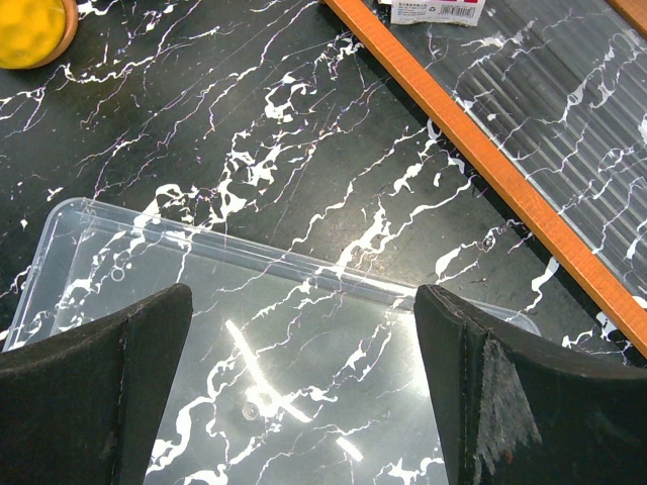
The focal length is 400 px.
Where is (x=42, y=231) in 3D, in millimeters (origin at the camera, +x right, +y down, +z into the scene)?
(-230, -12, 322)

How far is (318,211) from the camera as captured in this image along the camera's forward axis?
0.313 meters

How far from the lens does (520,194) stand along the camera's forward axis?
28.2 cm

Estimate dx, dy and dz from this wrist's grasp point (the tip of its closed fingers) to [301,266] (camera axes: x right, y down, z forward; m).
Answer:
(-0.009, -0.001, 0.158)

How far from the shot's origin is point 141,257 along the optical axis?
316mm

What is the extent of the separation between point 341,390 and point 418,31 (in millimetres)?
293

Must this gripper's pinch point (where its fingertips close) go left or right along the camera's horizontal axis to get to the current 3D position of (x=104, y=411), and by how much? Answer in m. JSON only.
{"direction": "left", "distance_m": 0.040}

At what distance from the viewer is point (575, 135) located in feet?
1.011

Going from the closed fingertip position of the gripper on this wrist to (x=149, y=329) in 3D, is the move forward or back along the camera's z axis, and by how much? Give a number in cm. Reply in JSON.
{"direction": "back", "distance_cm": 3.9}

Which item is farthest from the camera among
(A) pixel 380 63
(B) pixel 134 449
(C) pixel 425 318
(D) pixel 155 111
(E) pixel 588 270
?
(D) pixel 155 111

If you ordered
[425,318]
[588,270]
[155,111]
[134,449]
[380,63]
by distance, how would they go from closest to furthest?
[134,449]
[425,318]
[588,270]
[380,63]
[155,111]

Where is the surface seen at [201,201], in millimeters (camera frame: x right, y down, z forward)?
(-98, -36, 319)

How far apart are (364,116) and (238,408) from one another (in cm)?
24.8

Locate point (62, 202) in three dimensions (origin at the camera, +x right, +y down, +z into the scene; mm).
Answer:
(-201, -33, 302)

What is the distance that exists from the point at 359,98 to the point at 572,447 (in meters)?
0.300

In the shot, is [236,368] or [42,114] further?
[42,114]

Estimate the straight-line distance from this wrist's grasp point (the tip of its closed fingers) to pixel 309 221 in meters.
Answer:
0.167

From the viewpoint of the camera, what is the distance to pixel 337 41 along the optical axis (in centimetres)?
32.8

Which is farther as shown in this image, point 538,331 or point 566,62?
point 566,62

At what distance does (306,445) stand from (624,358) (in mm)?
242

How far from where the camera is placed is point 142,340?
4.15 inches

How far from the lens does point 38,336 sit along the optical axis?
0.313 metres

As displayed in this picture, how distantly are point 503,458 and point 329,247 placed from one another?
0.234 metres

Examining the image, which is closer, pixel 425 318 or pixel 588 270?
pixel 425 318

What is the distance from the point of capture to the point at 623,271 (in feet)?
0.966

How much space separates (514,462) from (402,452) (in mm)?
237

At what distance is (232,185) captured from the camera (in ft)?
1.046
